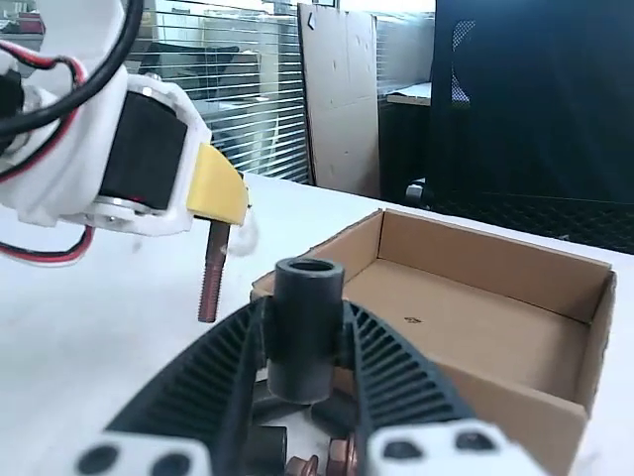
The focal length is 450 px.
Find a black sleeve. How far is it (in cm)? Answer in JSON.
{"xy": [305, 332], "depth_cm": 12.2}
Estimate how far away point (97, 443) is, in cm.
7.5
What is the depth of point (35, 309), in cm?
29.4
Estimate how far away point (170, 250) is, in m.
0.377
